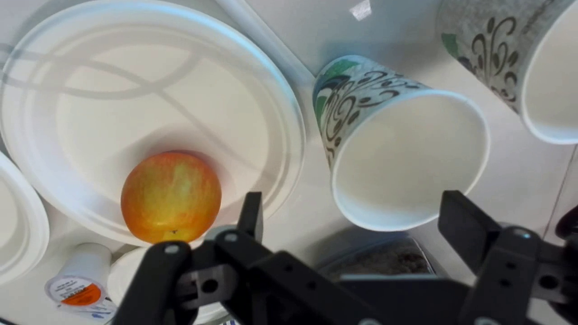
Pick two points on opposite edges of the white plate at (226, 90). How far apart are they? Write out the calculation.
True span ≈ 21.7 cm
Edge pixels: (8, 151), (286, 80)
Span in the image = √((286 - 8)² + (151 - 80)²) = 287 px
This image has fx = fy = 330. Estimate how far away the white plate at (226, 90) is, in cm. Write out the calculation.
Depth = focal length × true span / span in the image = 330 × 21.7 / 287 = 25.0 cm
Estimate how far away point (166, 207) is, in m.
0.243
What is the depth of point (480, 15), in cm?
18.7
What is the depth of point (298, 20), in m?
0.231
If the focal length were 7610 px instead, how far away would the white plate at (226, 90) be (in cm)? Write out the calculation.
Depth = focal length × true span / span in the image = 7610 × 21.7 / 287 = 575.4 cm
